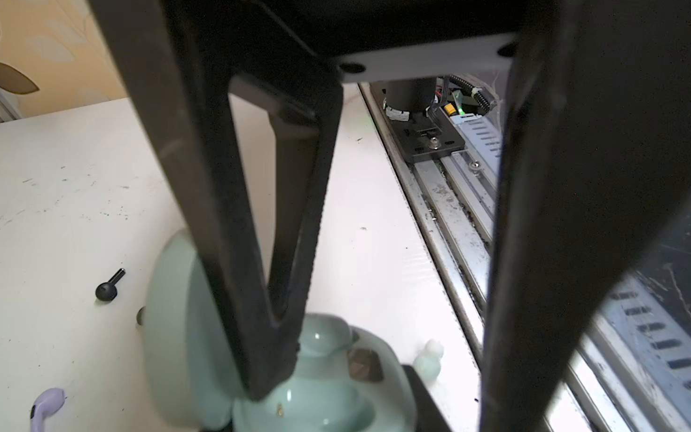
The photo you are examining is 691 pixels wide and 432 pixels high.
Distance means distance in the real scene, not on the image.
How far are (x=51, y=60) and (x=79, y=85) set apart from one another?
57mm

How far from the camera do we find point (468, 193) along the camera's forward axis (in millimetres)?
321

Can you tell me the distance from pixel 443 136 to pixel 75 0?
0.680m

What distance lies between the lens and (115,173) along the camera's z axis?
412 mm

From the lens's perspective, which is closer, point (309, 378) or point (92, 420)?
point (309, 378)

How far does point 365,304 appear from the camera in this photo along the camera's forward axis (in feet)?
0.834

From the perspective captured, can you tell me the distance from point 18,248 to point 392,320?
41.9 cm

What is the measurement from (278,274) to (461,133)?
0.362 m

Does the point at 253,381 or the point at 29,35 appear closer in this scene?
the point at 253,381

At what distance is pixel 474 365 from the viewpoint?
21.9 cm

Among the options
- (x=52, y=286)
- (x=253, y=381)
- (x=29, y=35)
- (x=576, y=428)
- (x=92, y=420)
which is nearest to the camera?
(x=253, y=381)

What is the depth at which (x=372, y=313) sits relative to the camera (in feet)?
0.817

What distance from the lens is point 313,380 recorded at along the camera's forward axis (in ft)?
0.246

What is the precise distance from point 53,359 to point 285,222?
0.296 meters

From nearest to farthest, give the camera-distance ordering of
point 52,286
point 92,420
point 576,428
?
point 576,428 → point 92,420 → point 52,286

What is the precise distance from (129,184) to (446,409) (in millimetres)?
422

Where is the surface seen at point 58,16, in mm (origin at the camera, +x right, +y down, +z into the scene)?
(-531, -346, 535)

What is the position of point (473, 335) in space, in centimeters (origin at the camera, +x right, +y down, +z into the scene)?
(8.9, 7.8, 23.1)

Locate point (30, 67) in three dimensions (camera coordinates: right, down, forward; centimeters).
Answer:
(-63.1, -27.8, 57.9)

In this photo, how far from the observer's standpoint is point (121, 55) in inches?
1.81

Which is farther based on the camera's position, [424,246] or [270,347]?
[424,246]

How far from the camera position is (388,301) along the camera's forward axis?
0.837 feet

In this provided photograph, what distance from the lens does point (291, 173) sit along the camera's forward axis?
86 millimetres
